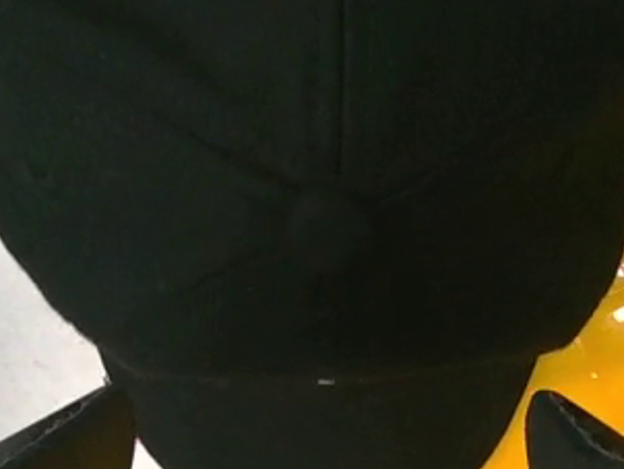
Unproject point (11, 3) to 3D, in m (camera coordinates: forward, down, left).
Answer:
(0.164, -0.044, 0.058)

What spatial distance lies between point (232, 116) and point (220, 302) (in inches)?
1.51

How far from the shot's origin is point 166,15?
147 millimetres

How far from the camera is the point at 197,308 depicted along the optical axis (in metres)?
0.17

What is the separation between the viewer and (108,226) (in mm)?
166

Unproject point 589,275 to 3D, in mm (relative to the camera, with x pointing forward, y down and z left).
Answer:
(175, 9, -61)

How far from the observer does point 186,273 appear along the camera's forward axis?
6.38 inches

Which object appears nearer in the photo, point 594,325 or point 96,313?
point 96,313

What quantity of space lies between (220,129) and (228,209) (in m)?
0.01

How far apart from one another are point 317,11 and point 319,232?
0.04 metres

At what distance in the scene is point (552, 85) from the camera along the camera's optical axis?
0.15 metres

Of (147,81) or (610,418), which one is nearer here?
(147,81)

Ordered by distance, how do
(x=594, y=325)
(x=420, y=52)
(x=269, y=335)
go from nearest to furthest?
(x=420, y=52)
(x=269, y=335)
(x=594, y=325)

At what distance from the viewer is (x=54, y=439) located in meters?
0.11

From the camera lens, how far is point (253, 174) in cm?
14.7

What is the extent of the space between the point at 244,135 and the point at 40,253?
0.07m

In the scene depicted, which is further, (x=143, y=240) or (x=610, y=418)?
(x=610, y=418)

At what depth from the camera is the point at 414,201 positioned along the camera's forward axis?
5.85 inches

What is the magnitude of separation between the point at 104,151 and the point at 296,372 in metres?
0.06

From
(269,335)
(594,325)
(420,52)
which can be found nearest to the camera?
(420,52)

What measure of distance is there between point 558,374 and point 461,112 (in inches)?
7.48

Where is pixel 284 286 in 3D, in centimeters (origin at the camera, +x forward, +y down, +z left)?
(15.6, 1.0, 0.5)

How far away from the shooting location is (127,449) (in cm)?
14.3
